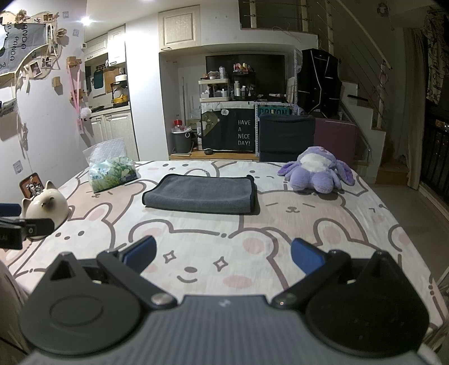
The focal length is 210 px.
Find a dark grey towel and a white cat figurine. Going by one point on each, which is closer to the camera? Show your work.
Dark grey towel: pixel (200, 194), depth ~ 56.0 cm
White cat figurine: pixel (50, 204), depth ~ 42.2 cm
Compare the depths: 42.2 < 56.0
Closer: white cat figurine
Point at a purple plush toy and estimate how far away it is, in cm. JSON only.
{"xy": [315, 165], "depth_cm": 56.4}
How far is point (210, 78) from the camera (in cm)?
201.8
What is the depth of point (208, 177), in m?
0.654
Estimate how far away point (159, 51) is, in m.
1.770
